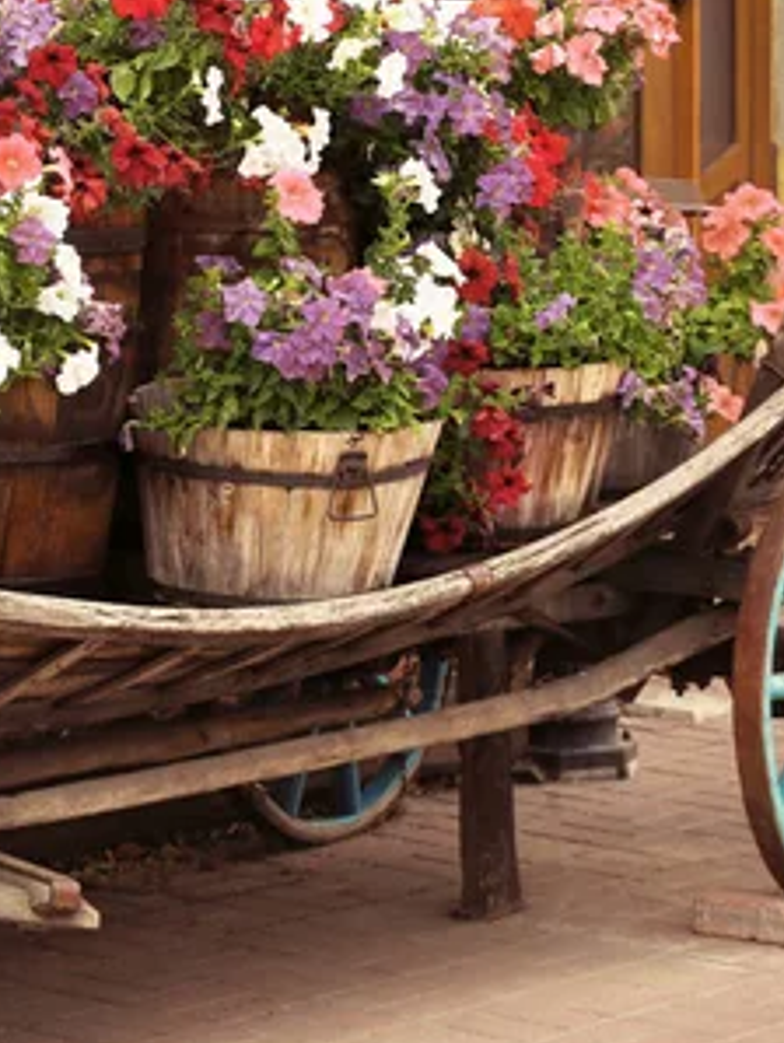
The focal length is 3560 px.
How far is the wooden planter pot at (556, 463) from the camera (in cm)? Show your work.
Endpoints: (534, 369), (534, 538)
Actual size ≈ 29.2 cm
Size in the image = 538 − 369 = 169 px
Depth = focal length × actual size ÷ size in the image = 3560 × 29.2 ÷ 169 = 615.1 cm
